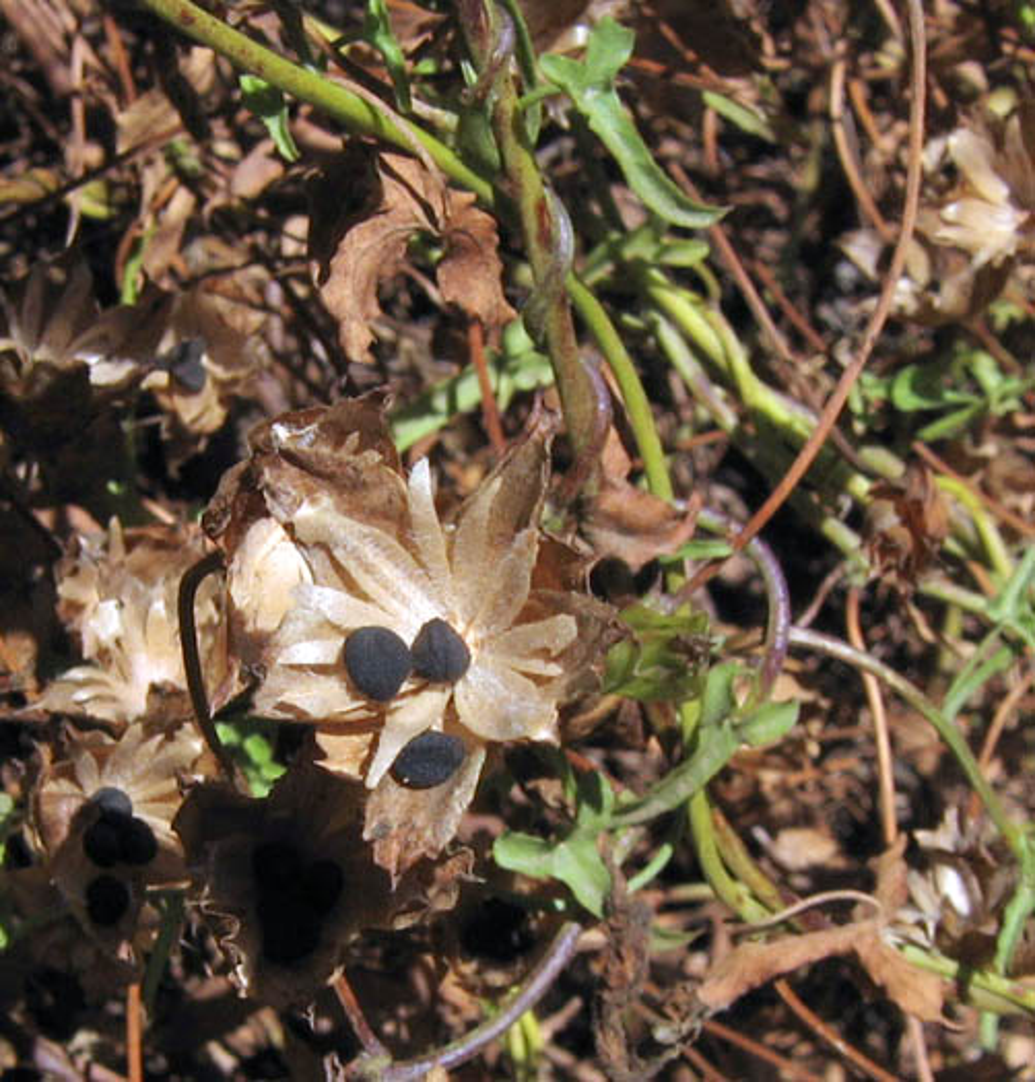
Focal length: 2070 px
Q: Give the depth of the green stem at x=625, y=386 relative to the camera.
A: It's 15.9 cm away.
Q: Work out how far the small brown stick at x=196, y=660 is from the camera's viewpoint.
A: 14.3 cm, roughly.
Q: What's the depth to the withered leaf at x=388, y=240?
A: 15.5 cm or so.
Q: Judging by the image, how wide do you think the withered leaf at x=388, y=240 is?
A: 1.5 cm, roughly.
